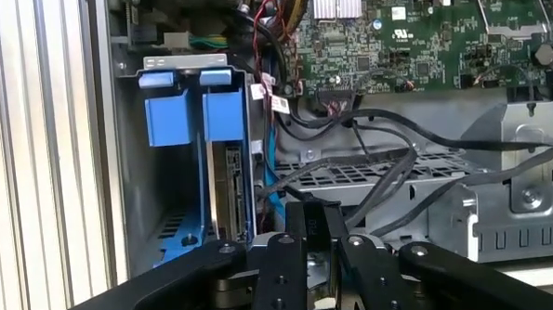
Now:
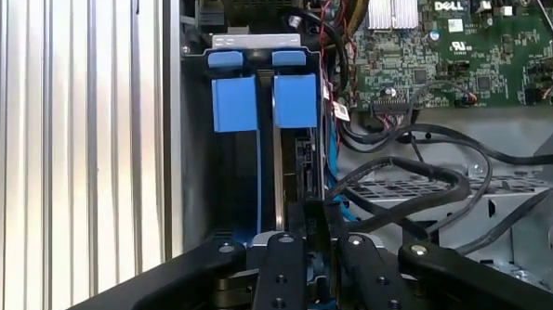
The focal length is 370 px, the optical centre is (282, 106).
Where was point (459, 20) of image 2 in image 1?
[402, 8]
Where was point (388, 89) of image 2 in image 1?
[333, 77]
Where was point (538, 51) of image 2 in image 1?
[475, 37]
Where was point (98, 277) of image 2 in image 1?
[68, 254]
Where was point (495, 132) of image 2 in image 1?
[433, 113]
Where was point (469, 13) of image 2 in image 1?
[412, 1]
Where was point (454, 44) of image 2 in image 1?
[396, 31]
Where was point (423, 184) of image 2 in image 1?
[360, 166]
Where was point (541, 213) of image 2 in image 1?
[447, 199]
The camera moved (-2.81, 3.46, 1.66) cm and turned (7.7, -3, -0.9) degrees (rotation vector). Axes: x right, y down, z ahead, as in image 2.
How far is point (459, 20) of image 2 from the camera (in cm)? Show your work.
Same point in image 1: (402, 8)
Lens distortion: small
Without the rotation = (402, 8) rotated by (-7.7, 3, 0.9) degrees = (422, 60)
Parallax in y = 60 - 20 = 40 px
Pixels from centre = 60 - 106 = -46 px
Depth = (focal length * move down - pixels from centre * move ahead) / parallax = (370 * 3.46 - (-46) * 1.66) / 40 = (1280.2 - (-76.36)) / 40 = 1356.56 / 40 = 33.9 cm
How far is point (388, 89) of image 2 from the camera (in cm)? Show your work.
Same point in image 1: (333, 77)
Lens distortion: small
Without the rotation = (333, 77) rotated by (-7.7, 3, 0.9) degrees = (353, 128)
Parallax in y = 128 - 89 = 39 px
Pixels from centre = 128 - 106 = 22 px
Depth = (focal length * move down - pixels from centre * move ahead) / parallax = (370 * 3.46 - 22 * 1.66) / 39 = (1280.2 - 36.52) / 39 = 1243.68 / 39 = 31.9 cm
